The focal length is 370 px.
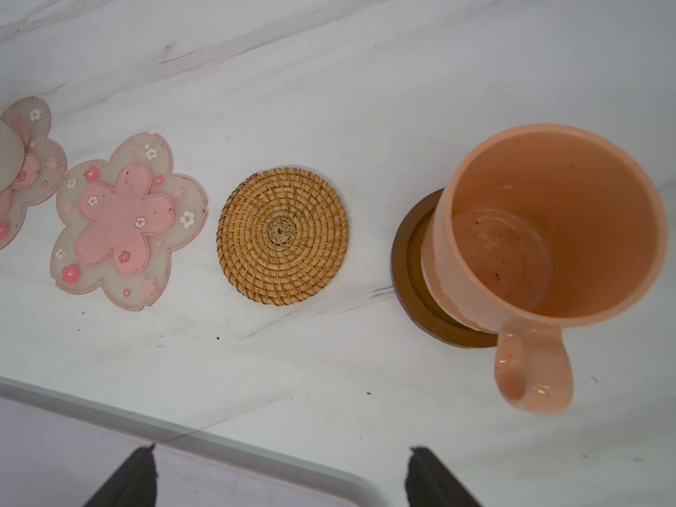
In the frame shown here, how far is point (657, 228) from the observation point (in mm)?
180

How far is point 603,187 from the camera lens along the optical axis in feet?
0.664

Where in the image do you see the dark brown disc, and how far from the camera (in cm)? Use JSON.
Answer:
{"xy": [411, 271], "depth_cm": 27.3}

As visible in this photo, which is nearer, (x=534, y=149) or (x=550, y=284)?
(x=534, y=149)

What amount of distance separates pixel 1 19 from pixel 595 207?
0.590 metres

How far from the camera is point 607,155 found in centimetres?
19.1

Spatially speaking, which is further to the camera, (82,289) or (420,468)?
(82,289)

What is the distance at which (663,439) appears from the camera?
25.2cm

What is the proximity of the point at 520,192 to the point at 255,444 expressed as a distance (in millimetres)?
234

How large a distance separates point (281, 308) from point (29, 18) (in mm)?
427

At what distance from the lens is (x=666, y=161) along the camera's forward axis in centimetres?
29.4

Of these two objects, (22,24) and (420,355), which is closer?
(420,355)

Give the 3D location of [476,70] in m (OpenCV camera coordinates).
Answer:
(0.107, -0.136, 0.320)

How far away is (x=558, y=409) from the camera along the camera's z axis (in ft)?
0.585

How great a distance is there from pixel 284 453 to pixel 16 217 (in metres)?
0.322

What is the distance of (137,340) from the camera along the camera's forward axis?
0.913 ft

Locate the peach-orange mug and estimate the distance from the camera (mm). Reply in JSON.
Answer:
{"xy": [554, 220], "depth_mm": 245}

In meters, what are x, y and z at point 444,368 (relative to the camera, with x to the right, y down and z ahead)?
(0.071, 0.074, 0.265)

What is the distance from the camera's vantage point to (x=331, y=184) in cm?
30.2
